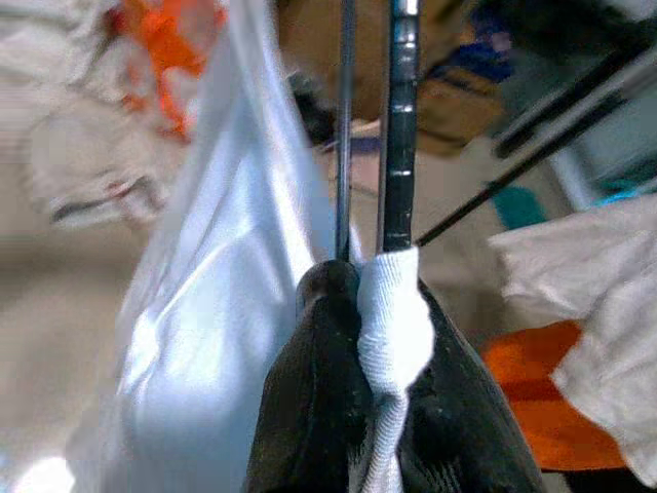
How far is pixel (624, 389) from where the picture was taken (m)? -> Looks like 0.665 m.
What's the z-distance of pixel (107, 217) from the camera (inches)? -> Pixel (107, 217) sits about 36.2 in away.
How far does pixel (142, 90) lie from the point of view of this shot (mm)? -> It's about 992 mm away.
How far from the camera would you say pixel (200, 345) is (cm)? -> It's 12.9 cm away.
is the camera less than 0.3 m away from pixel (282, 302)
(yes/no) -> yes
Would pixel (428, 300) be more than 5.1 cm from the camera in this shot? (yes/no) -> yes
